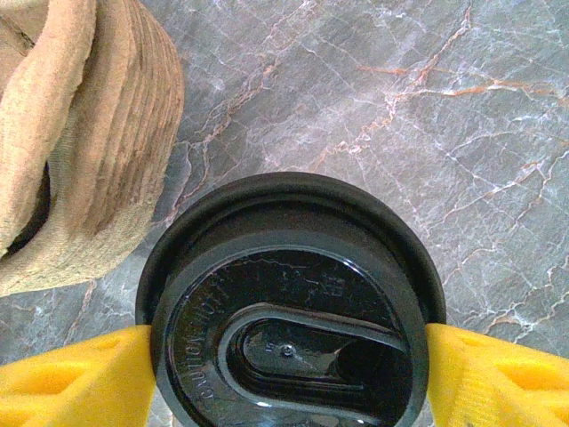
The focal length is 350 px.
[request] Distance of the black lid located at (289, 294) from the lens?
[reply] 8.3 centimeters
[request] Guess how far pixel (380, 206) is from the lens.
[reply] 9.0 centimeters
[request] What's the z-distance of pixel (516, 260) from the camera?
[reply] 13.9 centimeters
